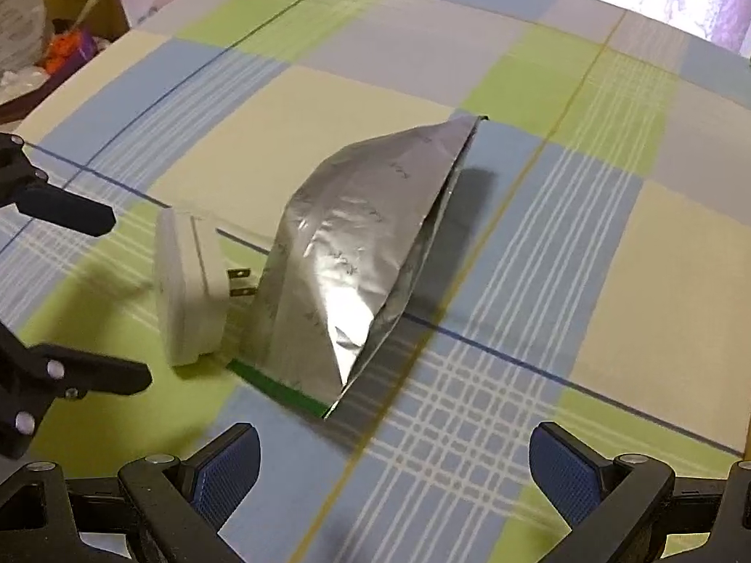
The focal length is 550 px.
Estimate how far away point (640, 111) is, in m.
0.39
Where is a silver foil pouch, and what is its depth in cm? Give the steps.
Location: (356, 232)
Edge pixels: (280, 222), (418, 275)
Apparent size = sqrt((418 - 280)**2 + (275 - 222)**2) = 148 px
Real size ~ 7.2 cm
Depth = focal length * real size / apparent size = 550 * 7.2 / 148 = 26.8 cm
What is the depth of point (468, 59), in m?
0.42
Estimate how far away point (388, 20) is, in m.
0.46
